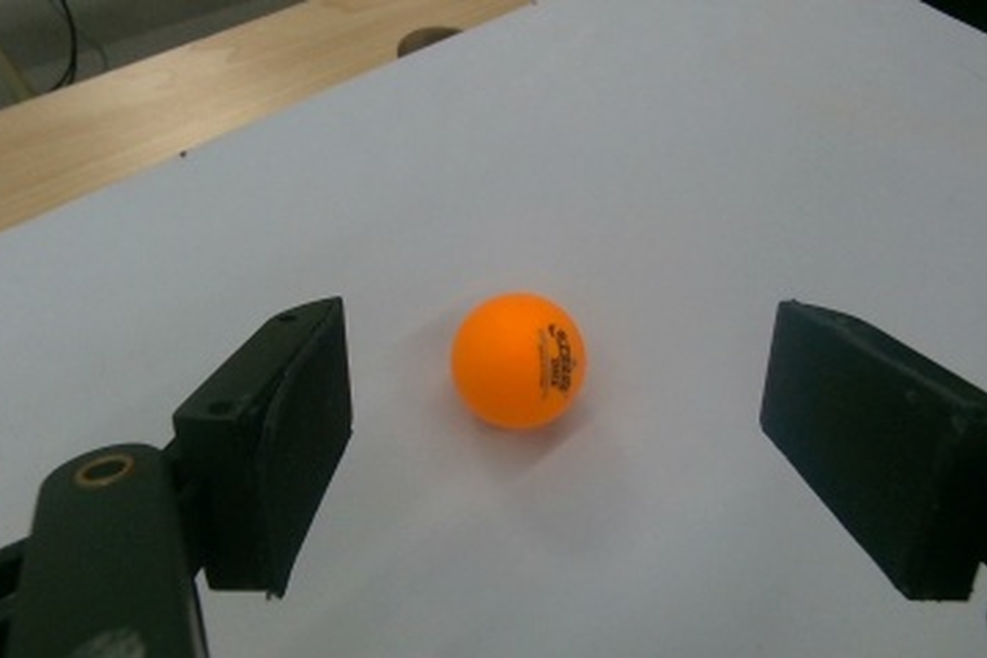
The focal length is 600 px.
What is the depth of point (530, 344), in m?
0.163
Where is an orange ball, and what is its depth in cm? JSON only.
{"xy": [519, 349], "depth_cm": 16.3}
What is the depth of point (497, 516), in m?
0.175
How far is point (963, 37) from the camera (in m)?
0.329
